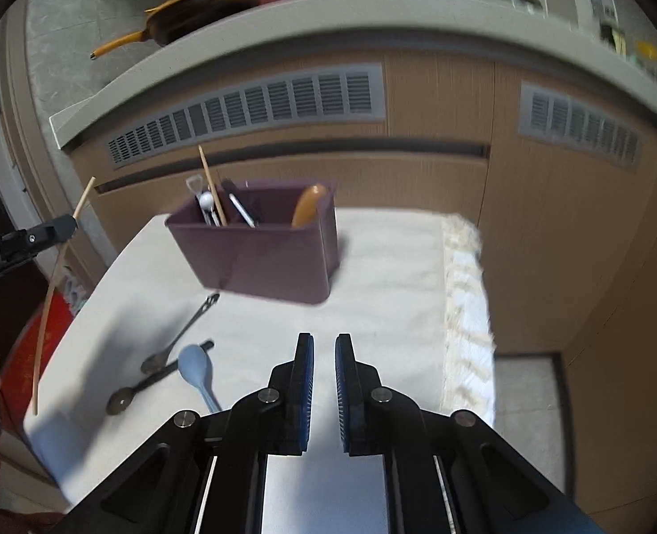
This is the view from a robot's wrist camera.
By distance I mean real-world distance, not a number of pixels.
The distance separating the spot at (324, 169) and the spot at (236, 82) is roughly 19 centimeters.
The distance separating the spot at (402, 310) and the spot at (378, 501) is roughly 18 centimeters.
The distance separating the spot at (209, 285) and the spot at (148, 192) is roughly 34 centimeters.
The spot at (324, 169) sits 39 centimeters from the camera.
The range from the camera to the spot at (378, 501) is 14 centimeters.
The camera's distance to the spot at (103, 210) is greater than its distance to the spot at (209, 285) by 23 centimeters.
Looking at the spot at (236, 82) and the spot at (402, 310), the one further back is the spot at (236, 82).
